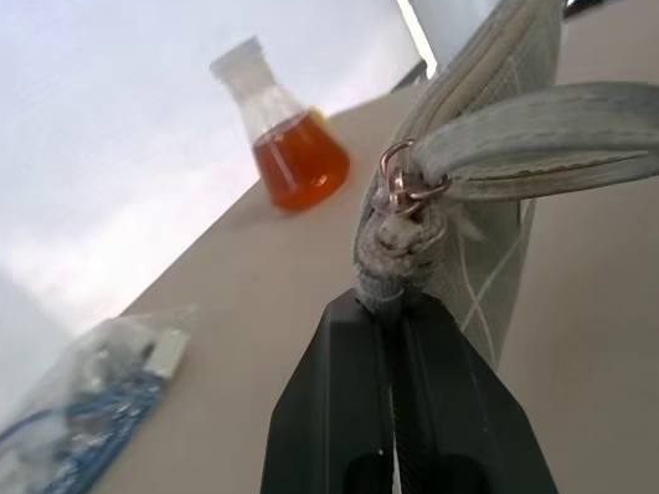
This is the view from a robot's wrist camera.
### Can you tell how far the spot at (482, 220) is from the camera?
10.6 centimetres

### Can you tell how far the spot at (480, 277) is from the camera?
11.3 centimetres

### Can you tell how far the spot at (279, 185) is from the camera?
53.8 centimetres

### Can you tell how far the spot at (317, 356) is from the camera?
7.1 centimetres

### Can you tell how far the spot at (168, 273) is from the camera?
61.2 centimetres

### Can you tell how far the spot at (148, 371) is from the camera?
36.9 centimetres

